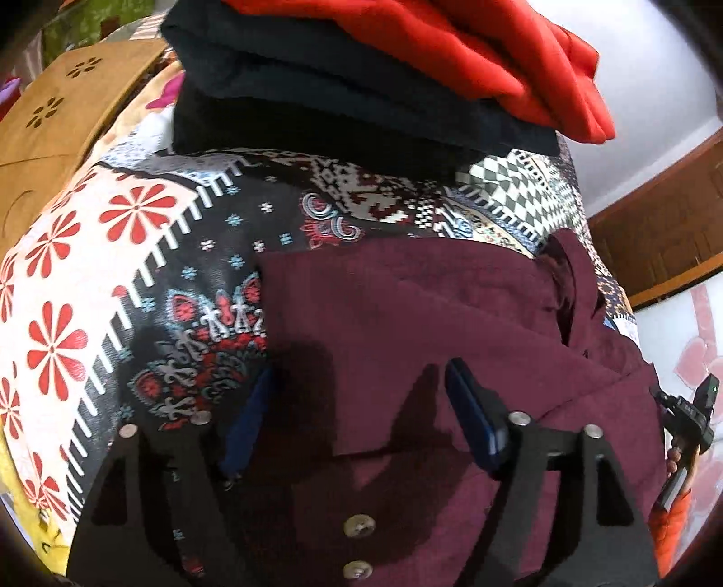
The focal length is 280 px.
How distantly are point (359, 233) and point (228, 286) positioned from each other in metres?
0.088

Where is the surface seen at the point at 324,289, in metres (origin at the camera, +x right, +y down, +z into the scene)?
(-0.015, -0.001, 0.112)

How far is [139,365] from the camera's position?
80 mm

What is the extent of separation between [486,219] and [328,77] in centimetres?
17.3

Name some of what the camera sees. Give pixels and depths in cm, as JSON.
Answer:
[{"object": "patchwork bedspread", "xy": [136, 253], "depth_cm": 8.9}, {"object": "maroon shirt", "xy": [429, 343], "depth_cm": 12.0}]

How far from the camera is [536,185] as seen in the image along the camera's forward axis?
0.253 meters

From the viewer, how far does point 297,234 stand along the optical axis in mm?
144

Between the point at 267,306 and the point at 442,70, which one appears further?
the point at 267,306

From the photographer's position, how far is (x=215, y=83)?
93 mm

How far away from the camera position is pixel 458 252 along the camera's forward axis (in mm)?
155

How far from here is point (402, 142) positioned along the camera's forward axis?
0.156 meters

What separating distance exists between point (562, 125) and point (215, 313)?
0.201m

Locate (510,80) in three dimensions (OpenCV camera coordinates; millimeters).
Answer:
(60, -86, 76)

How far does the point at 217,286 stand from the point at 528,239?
25.5 cm

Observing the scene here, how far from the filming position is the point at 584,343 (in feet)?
0.643

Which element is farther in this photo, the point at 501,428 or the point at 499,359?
the point at 499,359

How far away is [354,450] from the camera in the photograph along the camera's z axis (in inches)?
3.87
